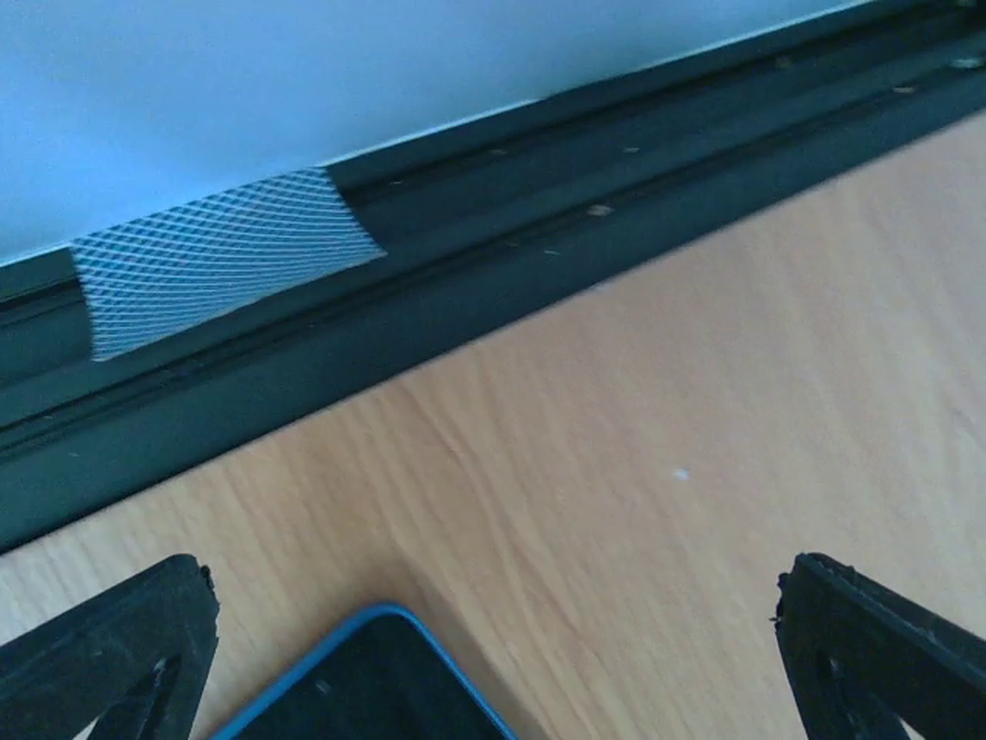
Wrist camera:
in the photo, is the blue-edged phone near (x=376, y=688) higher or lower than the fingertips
Lower.
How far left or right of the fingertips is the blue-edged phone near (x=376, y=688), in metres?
Left by 0.031 m.
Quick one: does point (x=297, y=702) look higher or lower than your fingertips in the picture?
Lower.
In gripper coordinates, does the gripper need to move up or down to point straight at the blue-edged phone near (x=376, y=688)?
Down.
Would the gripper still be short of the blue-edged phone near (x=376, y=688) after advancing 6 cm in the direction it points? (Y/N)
N.
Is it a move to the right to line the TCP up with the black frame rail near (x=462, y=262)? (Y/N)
N.
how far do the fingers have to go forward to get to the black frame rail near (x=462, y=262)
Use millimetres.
118 mm.
